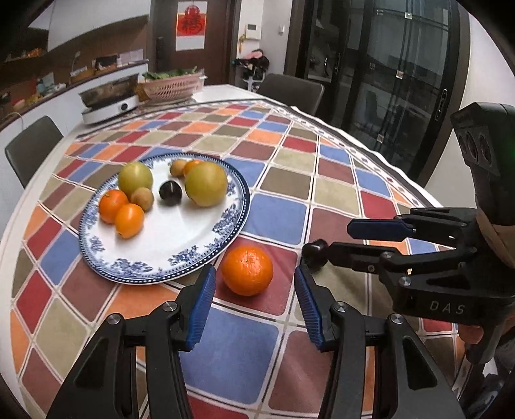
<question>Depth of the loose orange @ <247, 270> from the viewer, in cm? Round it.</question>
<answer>about 14cm</answer>
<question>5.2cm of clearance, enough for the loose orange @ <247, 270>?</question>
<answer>yes</answer>
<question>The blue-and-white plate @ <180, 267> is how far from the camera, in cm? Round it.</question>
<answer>about 15cm</answer>
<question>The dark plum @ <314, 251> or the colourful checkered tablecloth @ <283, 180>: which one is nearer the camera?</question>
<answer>the dark plum</answer>
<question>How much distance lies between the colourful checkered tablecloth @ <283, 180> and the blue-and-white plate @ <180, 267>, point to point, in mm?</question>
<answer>about 185mm</answer>
